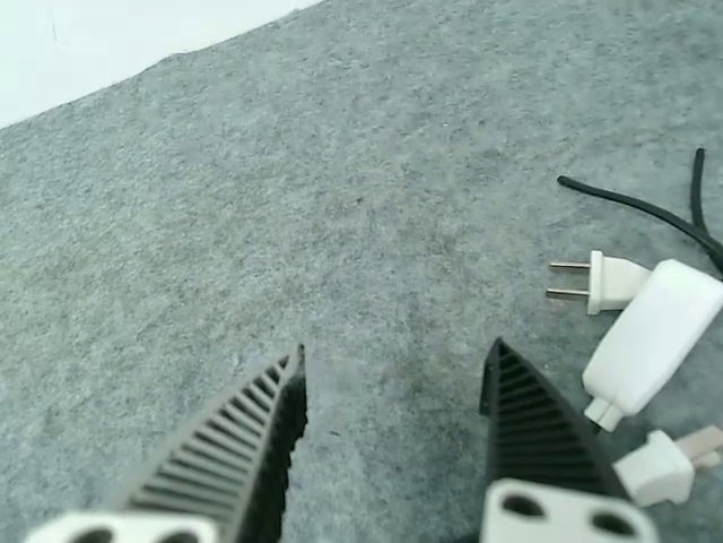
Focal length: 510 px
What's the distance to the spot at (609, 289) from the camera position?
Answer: 7.0 in.
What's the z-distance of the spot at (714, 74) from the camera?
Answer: 8.6 in.
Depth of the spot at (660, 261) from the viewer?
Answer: 7.3 in.
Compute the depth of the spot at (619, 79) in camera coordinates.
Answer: 9.0 in.
